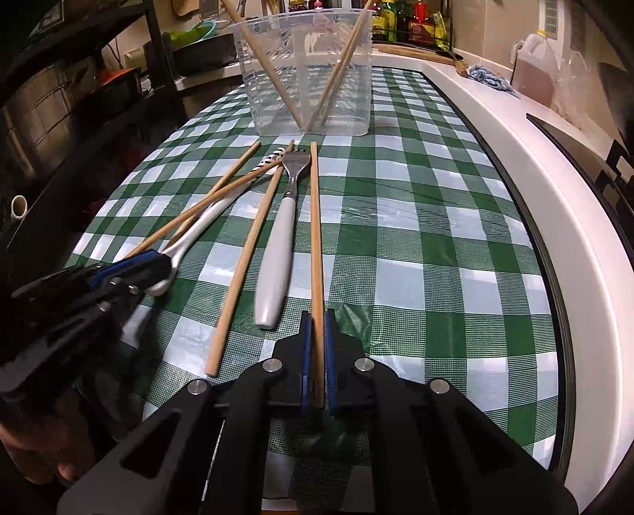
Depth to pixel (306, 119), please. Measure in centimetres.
25.1 cm.
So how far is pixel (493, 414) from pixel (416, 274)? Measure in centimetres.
10.1 cm.
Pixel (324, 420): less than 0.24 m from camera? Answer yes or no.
Yes.
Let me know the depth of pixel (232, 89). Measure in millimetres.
621 mm.
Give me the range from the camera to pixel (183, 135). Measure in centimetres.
32.2 cm.
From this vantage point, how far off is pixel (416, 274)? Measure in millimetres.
143 mm.
